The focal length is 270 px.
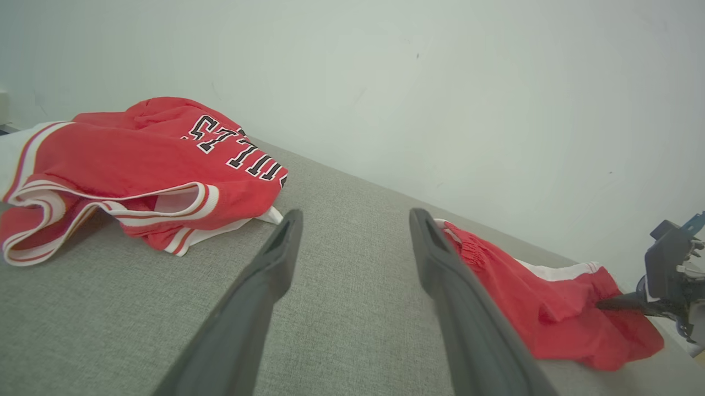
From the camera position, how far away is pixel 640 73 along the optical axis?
0.544m

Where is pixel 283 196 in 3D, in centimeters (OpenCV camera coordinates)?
(-9.1, -1.8, 34.8)

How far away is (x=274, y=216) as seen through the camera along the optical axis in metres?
0.286

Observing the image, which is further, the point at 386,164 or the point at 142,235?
the point at 386,164

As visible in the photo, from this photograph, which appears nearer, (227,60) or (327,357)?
(327,357)

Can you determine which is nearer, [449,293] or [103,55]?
[449,293]

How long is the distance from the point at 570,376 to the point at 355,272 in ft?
0.844

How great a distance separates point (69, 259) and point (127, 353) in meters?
0.094

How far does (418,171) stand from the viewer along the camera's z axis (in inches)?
26.73

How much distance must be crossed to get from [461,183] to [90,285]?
700 mm

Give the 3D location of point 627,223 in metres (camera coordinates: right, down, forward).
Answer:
(0.758, 0.037, 0.703)

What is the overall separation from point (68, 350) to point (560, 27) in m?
0.848

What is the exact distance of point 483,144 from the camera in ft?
2.099

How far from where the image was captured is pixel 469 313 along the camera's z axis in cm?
6.5

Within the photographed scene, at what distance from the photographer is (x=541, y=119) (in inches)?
23.78

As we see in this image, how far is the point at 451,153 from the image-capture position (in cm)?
65.4

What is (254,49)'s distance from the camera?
1.905 feet
